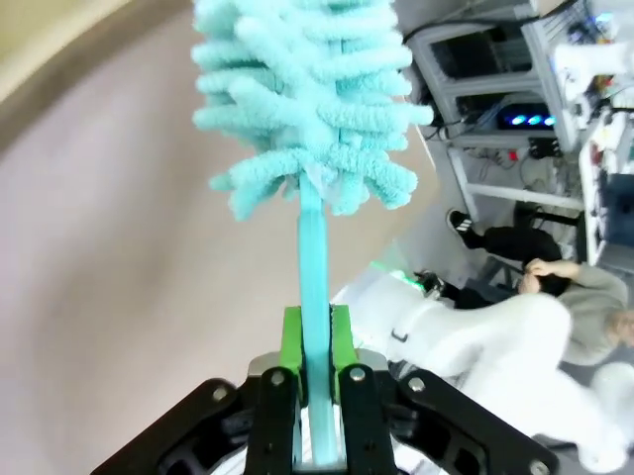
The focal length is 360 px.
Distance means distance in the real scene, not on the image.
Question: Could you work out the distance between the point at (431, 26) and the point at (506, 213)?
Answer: My estimate is 133.0 cm.

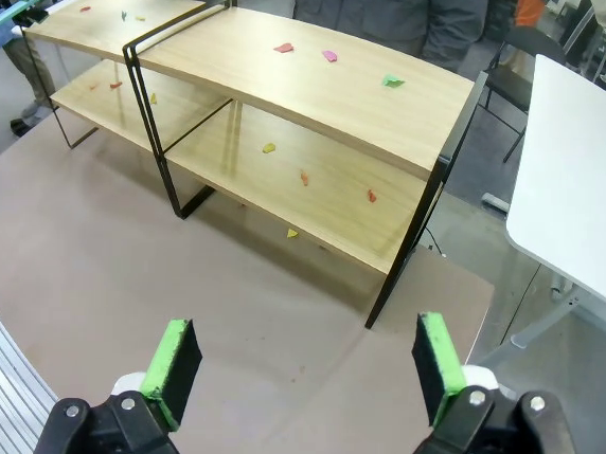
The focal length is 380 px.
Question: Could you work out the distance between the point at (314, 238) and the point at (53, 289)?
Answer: My estimate is 49.8 cm.

